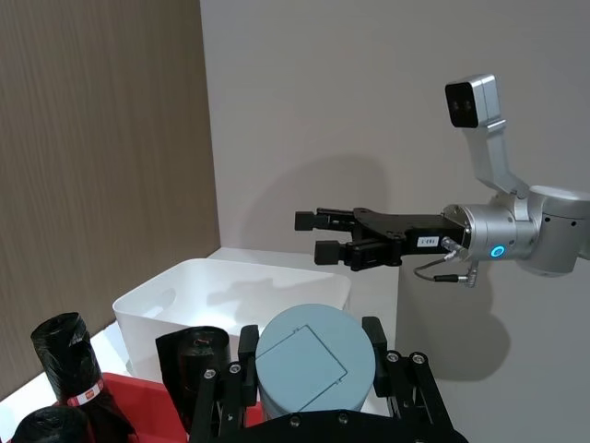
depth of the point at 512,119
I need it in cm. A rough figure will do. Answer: approx. 75 cm
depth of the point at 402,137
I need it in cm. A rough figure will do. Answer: approx. 82 cm
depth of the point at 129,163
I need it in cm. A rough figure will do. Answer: approx. 68 cm
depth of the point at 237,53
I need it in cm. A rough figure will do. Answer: approx. 88 cm
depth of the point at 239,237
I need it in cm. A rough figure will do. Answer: approx. 100 cm
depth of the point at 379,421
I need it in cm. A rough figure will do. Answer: approx. 12 cm
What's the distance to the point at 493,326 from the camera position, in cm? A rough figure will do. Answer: approx. 89 cm
